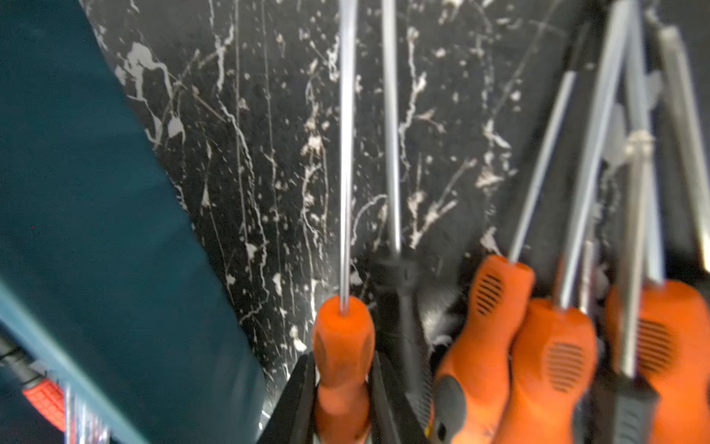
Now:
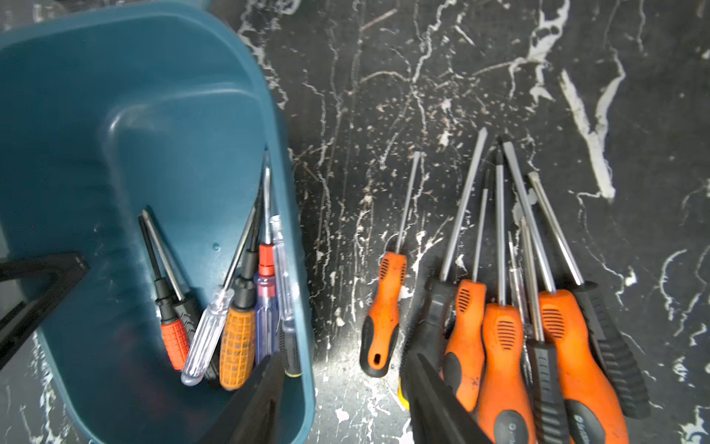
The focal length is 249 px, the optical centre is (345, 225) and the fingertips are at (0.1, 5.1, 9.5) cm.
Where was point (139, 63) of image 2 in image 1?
out of view
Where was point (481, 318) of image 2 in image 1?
[516, 327]
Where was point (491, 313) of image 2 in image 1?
[540, 325]
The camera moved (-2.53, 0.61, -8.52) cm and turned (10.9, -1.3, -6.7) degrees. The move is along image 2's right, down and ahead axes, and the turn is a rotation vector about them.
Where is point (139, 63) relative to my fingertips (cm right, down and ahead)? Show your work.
In image 1: out of view, so can't triangulate
Depth by eye: about 15.8 cm
Right of the camera: about -13.1 cm
Down from the camera: about -9.6 cm
Offset = (right, down, depth) - fingertips = (-13.1, -9.6, 15.8) - (0.1, 5.1, 9.5) = (-13.2, -14.7, 6.3) cm
Between the fingers? no
